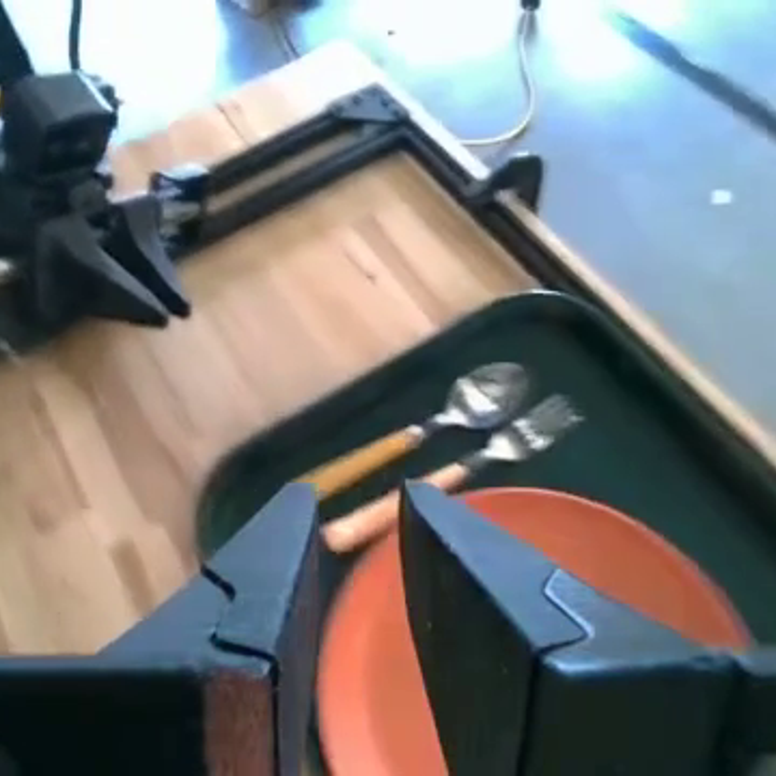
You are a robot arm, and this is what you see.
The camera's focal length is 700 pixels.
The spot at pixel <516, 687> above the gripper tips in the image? no
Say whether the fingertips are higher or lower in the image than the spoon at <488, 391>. lower
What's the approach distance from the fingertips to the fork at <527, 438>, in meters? 0.373 m
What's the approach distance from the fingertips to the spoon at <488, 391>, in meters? 0.393 m
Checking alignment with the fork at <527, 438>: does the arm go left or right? right
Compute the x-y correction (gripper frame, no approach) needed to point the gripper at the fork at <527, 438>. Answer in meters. 0.157 m right, then 0.159 m down
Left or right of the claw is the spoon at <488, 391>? right
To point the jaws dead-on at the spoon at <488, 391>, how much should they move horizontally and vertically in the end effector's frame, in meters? 0.131 m right, then 0.130 m down
